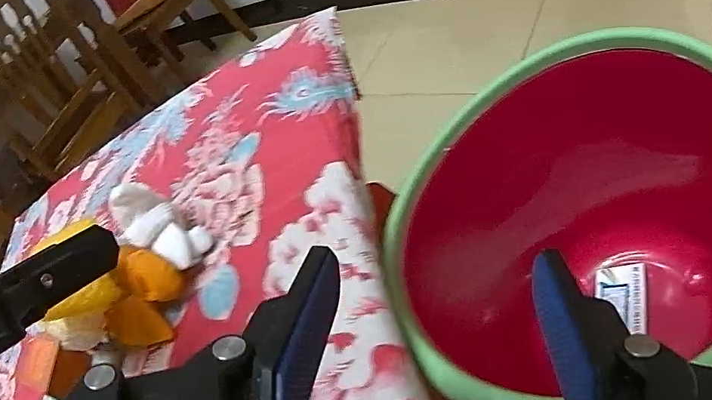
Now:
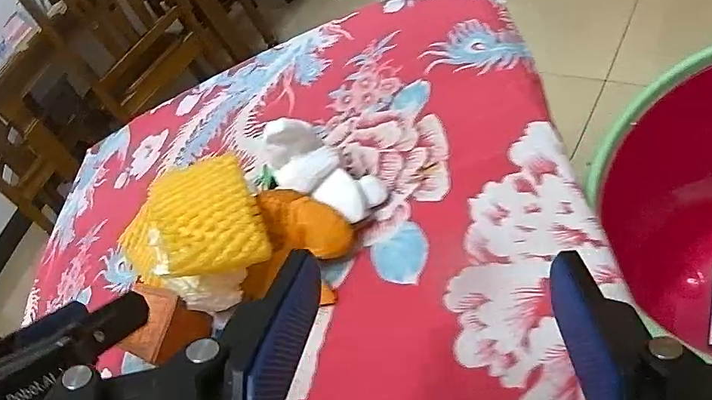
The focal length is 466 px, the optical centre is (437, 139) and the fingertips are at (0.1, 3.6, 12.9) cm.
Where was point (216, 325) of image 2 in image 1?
[95, 363]
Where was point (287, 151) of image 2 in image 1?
[130, 211]
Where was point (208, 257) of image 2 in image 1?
[61, 305]
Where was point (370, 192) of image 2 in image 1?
[197, 241]
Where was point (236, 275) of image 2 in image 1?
[94, 319]
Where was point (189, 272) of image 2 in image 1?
[54, 317]
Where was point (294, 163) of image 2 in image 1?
[137, 221]
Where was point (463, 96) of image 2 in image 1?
[282, 144]
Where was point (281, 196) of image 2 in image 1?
[125, 250]
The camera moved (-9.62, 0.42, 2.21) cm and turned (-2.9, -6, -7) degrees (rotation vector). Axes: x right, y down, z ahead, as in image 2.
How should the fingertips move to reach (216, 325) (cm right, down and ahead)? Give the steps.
In image 1: (95, 363)
Lens distortion: too large to triangulate
Depth ~ 23.7 cm
Right of the camera ~ -13.1 cm
Down from the camera ~ 11.0 cm
Offset = (right, down, depth) - fingertips = (-13.1, 11.0, 23.7) - (0.1, 3.6, 12.9) = (-13.2, 7.4, 10.8) cm
Would the fingertips close on that exact spot? no
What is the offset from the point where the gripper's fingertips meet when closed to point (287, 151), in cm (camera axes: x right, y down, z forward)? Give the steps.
In image 1: (130, 211)
Lens distortion: too large to triangulate
Depth ~ 26.5 cm
Right of the camera ~ -8.9 cm
Down from the camera ~ 0.7 cm
Offset = (right, down, depth) - fingertips = (-8.9, 0.7, 26.5) - (0.1, 3.6, 12.9) = (-9.0, -2.9, 13.6) cm
Would the fingertips close on that exact spot? no
